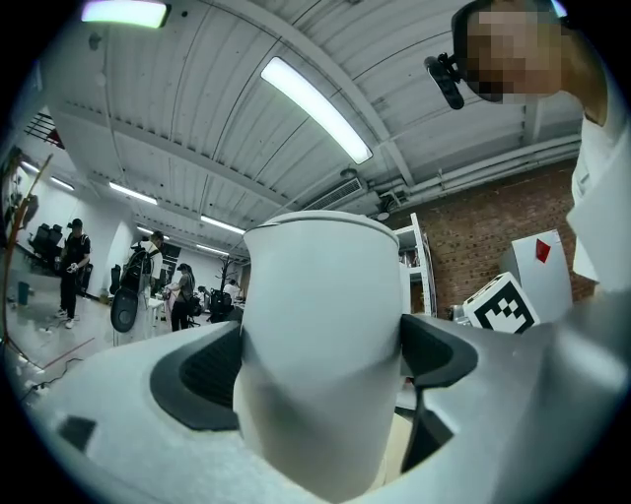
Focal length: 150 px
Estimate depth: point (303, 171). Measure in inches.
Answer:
81.0 inches.
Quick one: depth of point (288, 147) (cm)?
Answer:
167.0 centimetres.
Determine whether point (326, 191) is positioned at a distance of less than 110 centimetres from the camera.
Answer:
No.
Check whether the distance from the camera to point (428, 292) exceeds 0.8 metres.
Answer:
Yes.
